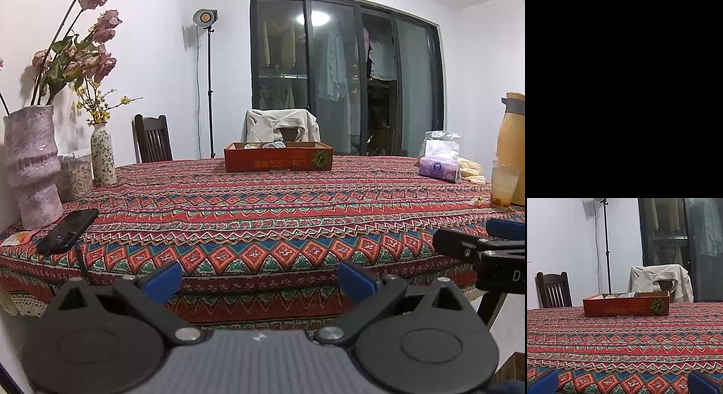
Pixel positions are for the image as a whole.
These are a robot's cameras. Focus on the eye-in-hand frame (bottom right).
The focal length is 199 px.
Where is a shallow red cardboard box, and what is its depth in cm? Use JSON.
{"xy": [626, 307], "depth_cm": 73.1}
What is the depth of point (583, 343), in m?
0.46
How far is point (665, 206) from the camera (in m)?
2.18
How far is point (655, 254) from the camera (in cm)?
236.3
